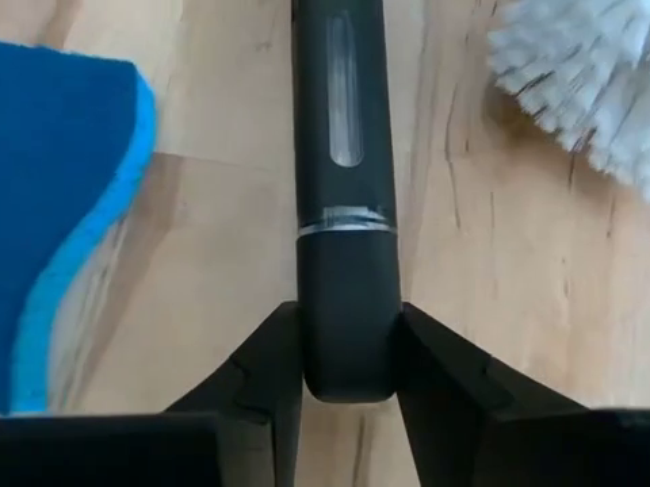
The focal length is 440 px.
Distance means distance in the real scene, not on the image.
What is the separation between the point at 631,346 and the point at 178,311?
12.6 centimetres

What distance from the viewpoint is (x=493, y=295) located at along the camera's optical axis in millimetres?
125

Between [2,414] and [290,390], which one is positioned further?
[2,414]

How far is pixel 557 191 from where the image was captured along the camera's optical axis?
0.436 ft

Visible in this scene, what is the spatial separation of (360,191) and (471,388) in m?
0.054

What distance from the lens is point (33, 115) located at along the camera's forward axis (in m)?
0.127

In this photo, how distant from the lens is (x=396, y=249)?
10.4cm

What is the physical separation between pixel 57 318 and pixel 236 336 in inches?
2.11

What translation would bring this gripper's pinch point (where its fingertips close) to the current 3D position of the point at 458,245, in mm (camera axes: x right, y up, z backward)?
(32, 18, -20)

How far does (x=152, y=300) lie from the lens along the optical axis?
12.7cm

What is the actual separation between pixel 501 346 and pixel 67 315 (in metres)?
0.124

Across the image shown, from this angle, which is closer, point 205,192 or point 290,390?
point 290,390

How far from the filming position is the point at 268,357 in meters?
0.073

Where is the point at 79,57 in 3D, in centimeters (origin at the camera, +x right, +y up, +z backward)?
(-7.6, 5.8, -13.2)

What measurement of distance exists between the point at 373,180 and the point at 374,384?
0.154 feet

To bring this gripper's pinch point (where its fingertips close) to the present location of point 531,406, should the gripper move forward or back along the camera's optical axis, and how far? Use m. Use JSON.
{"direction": "back", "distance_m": 0.050}

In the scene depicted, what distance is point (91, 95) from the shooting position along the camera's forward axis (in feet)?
0.423

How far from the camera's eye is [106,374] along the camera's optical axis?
0.397ft

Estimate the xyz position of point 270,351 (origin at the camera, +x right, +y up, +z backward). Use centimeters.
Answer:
(-1.0, -1.9, -7.7)

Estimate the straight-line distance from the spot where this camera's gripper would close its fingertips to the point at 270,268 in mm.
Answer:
32

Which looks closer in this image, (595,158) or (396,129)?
(595,158)

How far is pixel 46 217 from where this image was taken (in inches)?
4.72

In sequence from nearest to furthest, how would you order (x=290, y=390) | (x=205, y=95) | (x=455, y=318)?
(x=290, y=390)
(x=455, y=318)
(x=205, y=95)

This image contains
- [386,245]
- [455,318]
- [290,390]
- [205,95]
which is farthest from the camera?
[205,95]

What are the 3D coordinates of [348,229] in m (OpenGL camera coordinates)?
(0.005, 0.003, -0.102)

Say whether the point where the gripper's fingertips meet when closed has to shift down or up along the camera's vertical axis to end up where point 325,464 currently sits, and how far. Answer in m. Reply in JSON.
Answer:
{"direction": "down", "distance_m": 0.039}

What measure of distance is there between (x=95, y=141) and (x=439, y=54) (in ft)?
0.369
